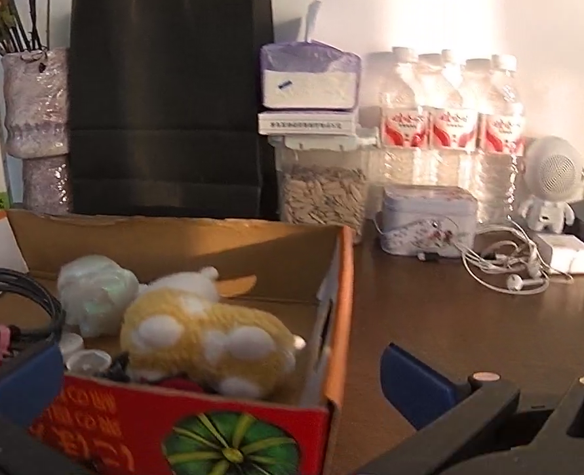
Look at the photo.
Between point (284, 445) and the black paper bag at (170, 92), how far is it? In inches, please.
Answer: 18.3 in
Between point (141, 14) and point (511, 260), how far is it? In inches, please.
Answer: 20.1 in
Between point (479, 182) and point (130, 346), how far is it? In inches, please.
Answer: 19.0 in
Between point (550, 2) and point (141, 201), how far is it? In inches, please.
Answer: 23.9 in
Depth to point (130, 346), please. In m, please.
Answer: 0.262 m
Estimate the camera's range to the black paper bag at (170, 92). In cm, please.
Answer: 54.4 cm
